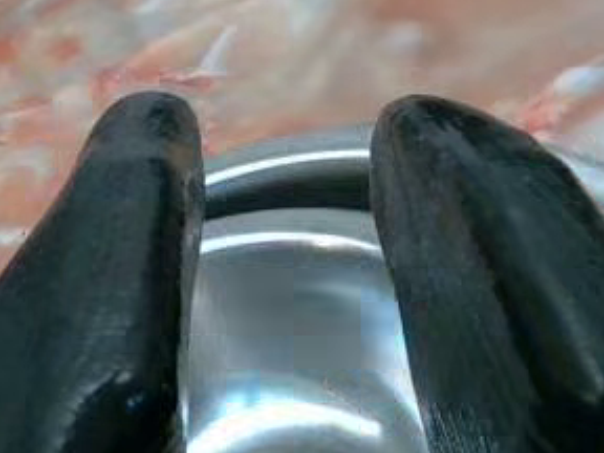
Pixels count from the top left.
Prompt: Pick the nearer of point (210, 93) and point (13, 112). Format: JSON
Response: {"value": "point (210, 93)"}

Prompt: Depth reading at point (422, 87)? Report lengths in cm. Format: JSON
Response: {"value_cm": 26.7}

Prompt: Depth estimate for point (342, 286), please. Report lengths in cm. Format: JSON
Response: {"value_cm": 16.8}

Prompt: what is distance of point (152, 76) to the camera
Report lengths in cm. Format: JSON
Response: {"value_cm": 33.1}

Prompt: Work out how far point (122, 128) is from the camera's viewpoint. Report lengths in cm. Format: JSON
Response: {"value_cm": 8.8}

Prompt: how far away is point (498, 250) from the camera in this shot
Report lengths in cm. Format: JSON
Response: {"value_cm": 7.0}

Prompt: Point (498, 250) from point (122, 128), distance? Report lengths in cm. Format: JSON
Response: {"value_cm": 4.0}

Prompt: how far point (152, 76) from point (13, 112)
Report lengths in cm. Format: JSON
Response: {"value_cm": 7.0}

